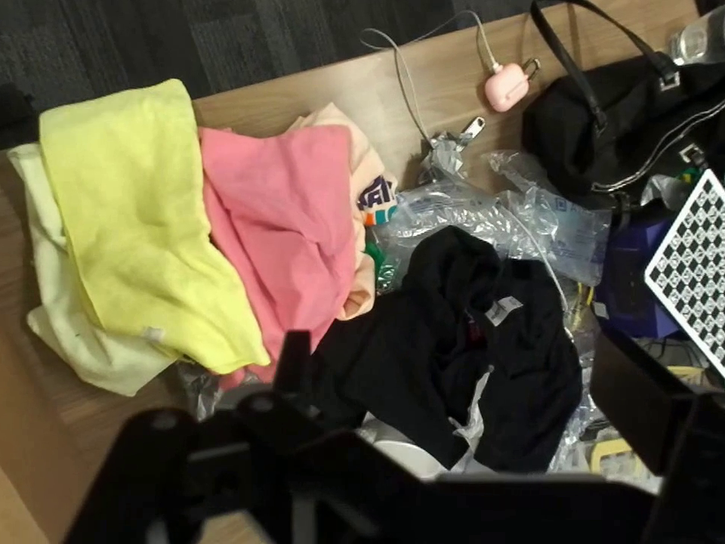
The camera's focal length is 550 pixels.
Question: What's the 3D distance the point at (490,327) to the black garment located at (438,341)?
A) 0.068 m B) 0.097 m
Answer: A)

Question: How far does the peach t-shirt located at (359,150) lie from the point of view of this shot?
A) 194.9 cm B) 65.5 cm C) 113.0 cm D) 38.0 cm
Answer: B)

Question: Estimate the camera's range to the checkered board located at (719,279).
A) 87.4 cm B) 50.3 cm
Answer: A)

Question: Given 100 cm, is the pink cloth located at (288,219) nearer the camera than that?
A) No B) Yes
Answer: B)

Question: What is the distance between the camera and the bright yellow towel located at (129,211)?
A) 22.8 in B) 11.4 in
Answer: A)

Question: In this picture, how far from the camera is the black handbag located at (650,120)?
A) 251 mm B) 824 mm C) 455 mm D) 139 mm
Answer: B)

